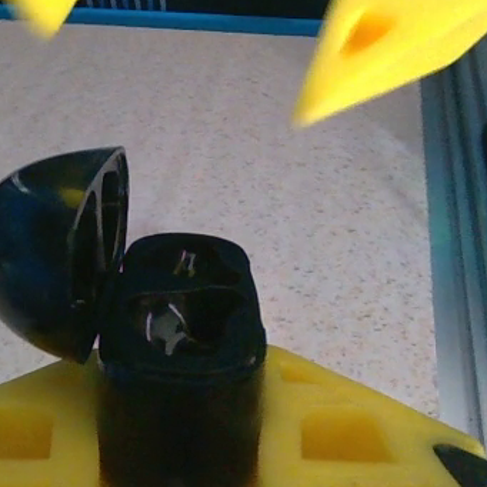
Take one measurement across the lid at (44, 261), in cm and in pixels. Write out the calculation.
Physical size ≈ 2.4 cm
Endpoints: (25, 338), (71, 153)
Size in pixels = sqrt((71 - 25)^2 + (338 - 153)^2) = 191 px
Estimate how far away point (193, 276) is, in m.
0.077
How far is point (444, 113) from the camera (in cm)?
55.7
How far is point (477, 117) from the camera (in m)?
0.529
